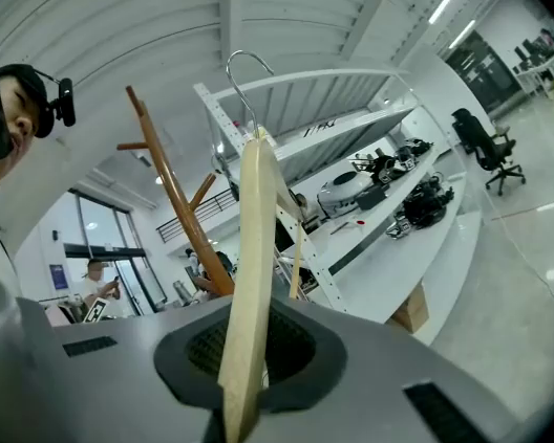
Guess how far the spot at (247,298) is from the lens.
Approximately 7.1 cm.

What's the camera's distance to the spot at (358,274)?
Roughly 96.6 cm from the viewpoint.

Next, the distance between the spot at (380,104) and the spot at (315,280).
Roughly 235.4 cm in a straight line.

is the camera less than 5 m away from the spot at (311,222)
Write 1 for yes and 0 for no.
1

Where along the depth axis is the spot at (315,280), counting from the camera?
Looks like 199.6 cm.

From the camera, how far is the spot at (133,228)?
Maybe 438.2 cm.

